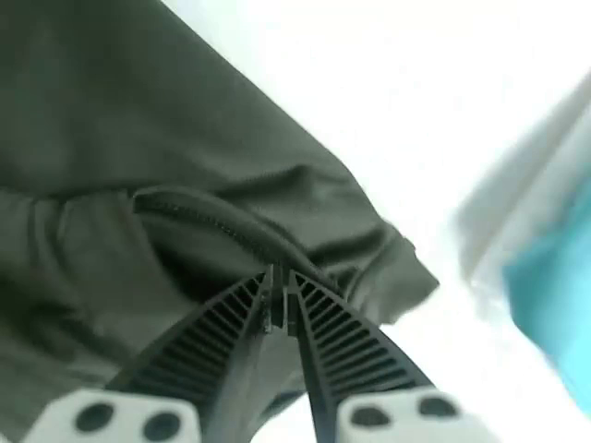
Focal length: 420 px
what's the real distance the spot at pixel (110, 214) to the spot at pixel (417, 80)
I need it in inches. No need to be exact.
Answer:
6
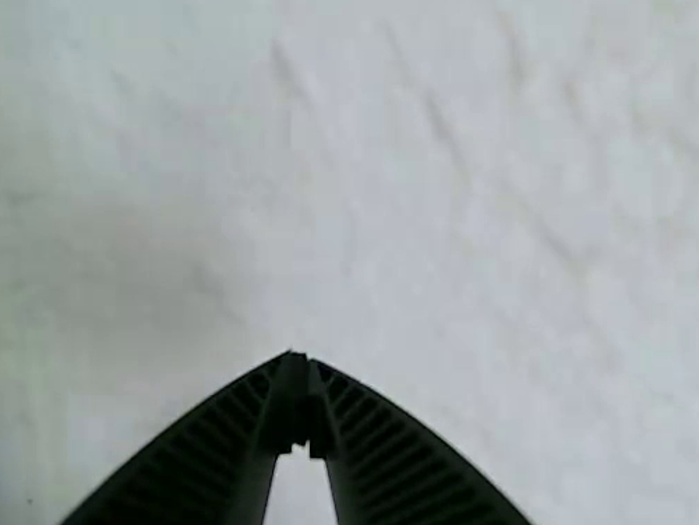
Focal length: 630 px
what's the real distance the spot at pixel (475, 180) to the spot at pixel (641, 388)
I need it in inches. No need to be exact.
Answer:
3
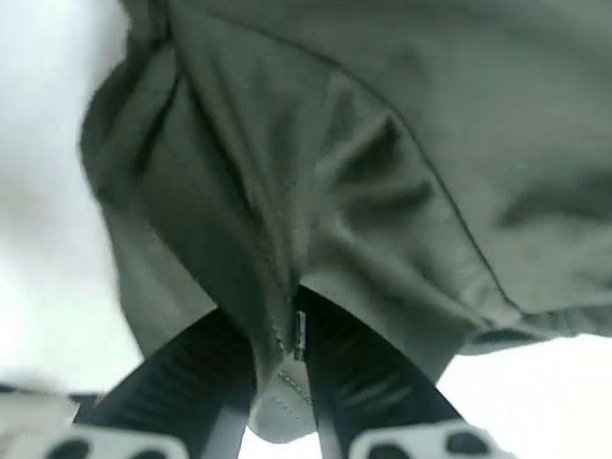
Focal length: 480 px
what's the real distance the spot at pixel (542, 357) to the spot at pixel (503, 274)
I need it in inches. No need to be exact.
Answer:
2
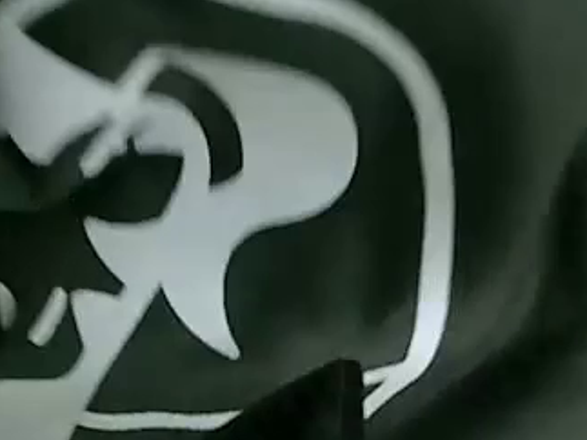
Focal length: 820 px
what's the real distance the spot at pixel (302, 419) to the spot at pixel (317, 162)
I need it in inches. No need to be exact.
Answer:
2
